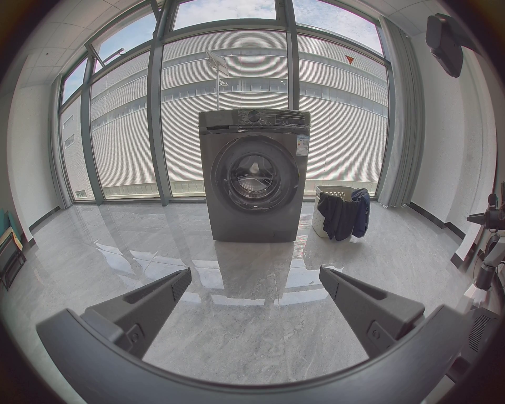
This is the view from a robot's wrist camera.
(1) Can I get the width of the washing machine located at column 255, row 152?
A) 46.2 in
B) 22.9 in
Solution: B
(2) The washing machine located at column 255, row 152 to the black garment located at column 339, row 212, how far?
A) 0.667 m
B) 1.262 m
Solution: A
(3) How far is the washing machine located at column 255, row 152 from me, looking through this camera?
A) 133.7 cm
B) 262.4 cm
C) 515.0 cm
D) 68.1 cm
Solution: D
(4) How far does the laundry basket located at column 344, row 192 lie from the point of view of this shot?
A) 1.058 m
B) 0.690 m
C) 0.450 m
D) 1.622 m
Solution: A
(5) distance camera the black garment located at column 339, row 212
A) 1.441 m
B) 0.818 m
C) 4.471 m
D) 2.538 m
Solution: B
